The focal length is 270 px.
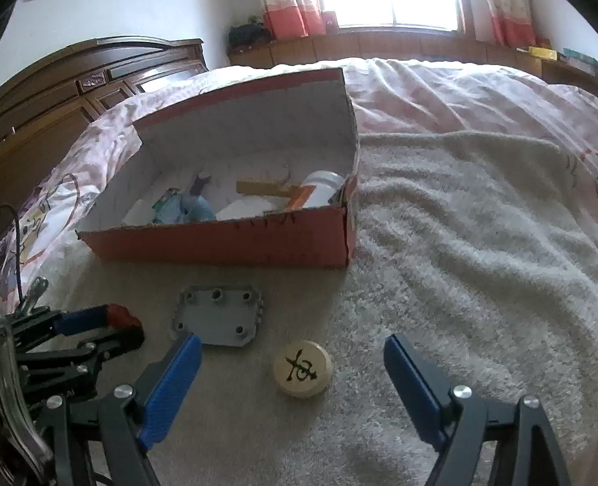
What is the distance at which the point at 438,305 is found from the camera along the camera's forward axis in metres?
0.14

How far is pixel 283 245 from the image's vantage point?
0.17 meters

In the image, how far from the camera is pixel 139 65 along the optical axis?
42.64 inches

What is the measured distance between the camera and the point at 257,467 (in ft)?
0.34

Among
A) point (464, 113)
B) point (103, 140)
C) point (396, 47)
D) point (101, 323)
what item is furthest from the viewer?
point (396, 47)

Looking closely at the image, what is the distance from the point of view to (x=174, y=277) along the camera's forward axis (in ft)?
0.67

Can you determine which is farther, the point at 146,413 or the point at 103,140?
the point at 103,140

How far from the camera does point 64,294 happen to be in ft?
0.74

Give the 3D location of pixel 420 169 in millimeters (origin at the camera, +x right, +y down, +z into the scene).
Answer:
(114, -71, 228)

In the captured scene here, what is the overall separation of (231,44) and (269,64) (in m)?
0.43

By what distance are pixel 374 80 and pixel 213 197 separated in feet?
1.12

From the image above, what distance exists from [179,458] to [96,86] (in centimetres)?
148.2

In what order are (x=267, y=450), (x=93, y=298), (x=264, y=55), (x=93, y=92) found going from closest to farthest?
(x=267, y=450), (x=93, y=298), (x=93, y=92), (x=264, y=55)

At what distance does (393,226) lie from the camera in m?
0.19

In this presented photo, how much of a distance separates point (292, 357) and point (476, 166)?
0.800ft

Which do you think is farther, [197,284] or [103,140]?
[103,140]

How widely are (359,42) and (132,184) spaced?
2261 mm

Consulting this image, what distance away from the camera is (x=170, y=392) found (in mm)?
74

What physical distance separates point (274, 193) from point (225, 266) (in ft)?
0.23

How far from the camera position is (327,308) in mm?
160

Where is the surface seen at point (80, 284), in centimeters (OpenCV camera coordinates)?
(-25.3, 4.2, 23.2)

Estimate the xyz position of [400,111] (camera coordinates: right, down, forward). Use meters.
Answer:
(0.139, -0.183, 0.318)

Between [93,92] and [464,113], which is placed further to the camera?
[93,92]
